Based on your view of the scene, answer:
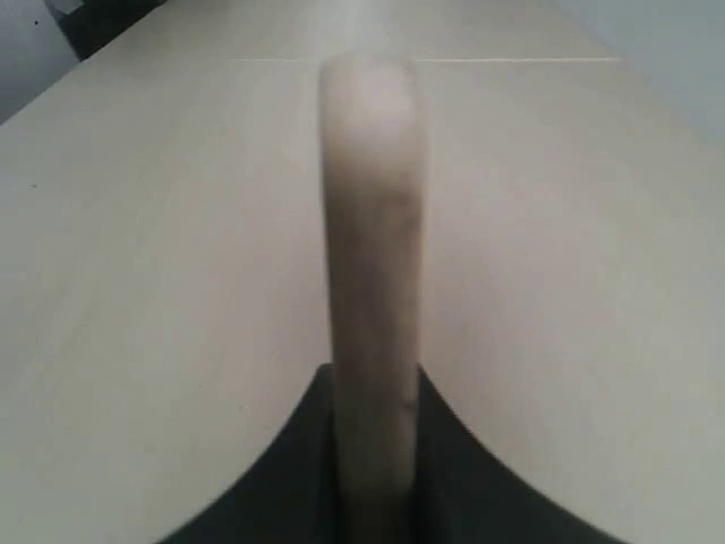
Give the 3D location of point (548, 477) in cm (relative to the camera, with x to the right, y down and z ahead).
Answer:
(8.1, 9.8, 24.2)

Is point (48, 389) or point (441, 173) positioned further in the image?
point (441, 173)

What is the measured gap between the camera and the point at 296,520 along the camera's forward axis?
2.63 inches

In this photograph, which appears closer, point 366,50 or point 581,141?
point 581,141

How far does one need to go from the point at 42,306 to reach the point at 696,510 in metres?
0.352

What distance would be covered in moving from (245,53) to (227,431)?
588mm

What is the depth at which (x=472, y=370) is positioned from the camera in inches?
11.51

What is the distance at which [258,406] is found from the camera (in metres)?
0.276

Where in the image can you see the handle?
(373,226)

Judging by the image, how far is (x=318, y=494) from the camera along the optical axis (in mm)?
75

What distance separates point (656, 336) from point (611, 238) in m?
0.096

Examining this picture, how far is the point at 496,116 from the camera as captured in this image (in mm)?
564

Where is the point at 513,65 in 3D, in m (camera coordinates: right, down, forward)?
(0.187, -0.226, 0.686)

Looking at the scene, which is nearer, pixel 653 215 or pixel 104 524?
pixel 104 524

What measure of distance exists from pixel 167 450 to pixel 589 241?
293 mm

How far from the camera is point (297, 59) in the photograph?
715mm

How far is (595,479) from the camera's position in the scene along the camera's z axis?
9.49 inches

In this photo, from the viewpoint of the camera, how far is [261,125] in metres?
0.552
